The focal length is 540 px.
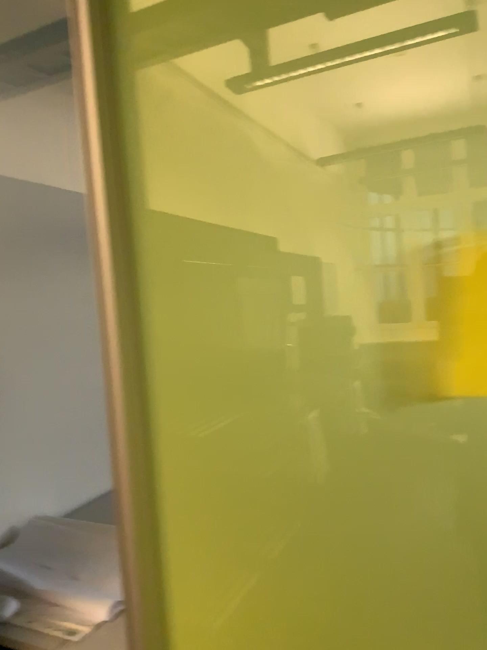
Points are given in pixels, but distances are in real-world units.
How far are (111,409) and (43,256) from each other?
135 cm

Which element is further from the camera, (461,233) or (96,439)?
(96,439)

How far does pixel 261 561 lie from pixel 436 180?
2.20ft

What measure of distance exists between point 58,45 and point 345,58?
5.63ft

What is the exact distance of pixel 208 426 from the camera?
3.14 feet

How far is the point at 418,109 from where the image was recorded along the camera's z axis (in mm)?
773

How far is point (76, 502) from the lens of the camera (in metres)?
2.15

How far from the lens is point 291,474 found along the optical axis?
89cm

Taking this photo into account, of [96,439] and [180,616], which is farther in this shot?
[96,439]

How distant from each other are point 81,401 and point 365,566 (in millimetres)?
1636

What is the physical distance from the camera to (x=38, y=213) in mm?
2148

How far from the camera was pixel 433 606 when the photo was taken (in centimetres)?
80

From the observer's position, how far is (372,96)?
80 cm

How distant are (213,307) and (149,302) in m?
0.13

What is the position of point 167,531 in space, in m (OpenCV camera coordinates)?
(-0.14, 0.39, 1.00)

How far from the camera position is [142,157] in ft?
3.20

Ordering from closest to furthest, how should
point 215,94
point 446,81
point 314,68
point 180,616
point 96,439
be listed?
point 446,81
point 314,68
point 215,94
point 180,616
point 96,439

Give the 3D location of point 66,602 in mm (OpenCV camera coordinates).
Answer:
(-495, 796, 1513)

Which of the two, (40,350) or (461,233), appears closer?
(461,233)

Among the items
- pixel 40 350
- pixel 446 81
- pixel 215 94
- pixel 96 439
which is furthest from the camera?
pixel 96 439

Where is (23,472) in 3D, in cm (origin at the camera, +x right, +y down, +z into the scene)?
(-82, 57, 201)

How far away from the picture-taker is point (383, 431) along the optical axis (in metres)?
0.82

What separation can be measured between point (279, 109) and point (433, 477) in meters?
0.62
